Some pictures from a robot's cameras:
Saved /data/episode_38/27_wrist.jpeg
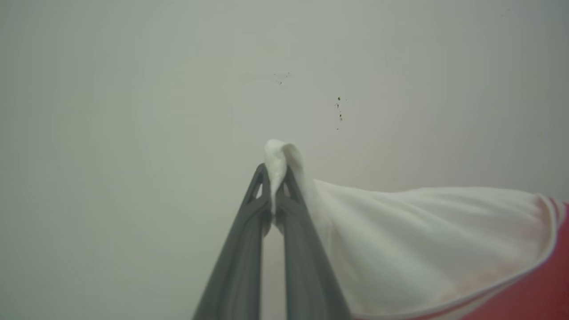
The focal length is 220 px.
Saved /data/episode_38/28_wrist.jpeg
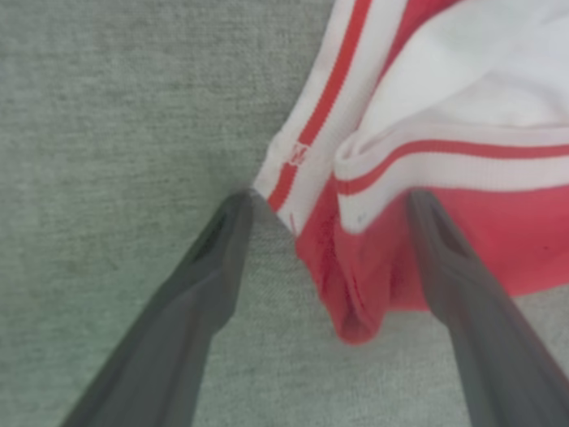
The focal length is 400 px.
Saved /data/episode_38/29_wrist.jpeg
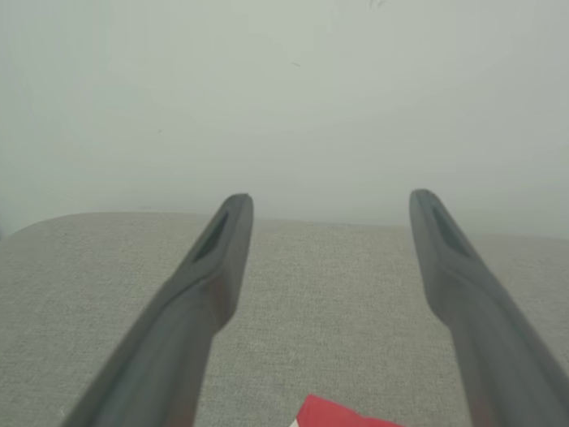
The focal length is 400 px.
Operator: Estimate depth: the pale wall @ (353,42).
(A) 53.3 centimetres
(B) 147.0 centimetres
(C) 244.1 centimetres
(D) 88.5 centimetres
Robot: A
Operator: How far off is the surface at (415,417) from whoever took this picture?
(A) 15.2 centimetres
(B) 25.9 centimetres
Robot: B
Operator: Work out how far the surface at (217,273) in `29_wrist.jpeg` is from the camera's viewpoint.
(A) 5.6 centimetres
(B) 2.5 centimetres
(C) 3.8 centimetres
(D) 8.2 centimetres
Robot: D
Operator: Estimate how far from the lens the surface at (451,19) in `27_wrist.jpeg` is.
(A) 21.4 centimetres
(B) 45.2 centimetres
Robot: B
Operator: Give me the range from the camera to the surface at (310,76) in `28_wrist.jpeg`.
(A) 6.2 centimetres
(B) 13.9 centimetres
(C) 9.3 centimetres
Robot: C
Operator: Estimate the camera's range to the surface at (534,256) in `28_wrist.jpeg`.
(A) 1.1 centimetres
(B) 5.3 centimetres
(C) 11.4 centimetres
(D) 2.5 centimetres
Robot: C
